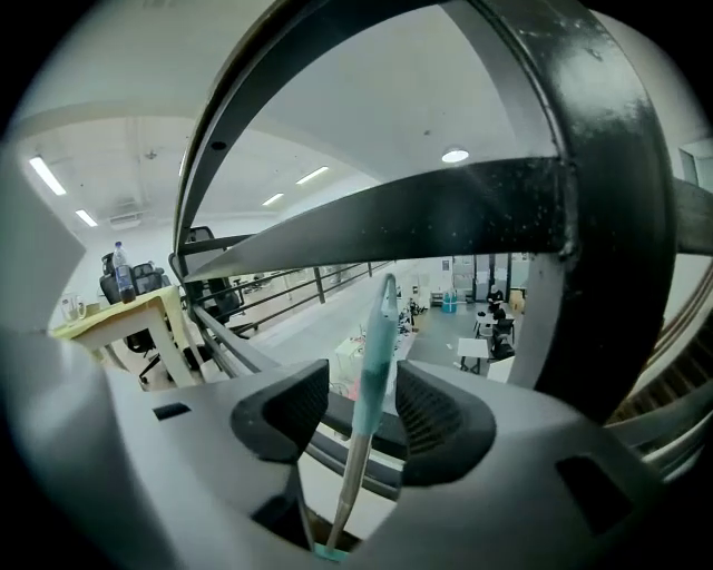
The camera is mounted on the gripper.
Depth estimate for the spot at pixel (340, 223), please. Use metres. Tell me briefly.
It's roughly 0.06 metres from the lens.
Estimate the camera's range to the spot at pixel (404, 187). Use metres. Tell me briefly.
The camera is 0.05 metres from the spot at pixel (404, 187).
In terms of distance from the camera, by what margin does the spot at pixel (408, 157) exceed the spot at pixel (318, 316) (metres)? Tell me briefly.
Approximately 1.85 metres.
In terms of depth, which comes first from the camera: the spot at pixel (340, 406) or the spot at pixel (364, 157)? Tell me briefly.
Pretty sure it's the spot at pixel (340, 406).
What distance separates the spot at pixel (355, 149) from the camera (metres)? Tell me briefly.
Around 2.36 metres.
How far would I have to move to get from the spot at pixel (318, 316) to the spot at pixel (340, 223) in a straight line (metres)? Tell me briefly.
I get 1.72 metres.
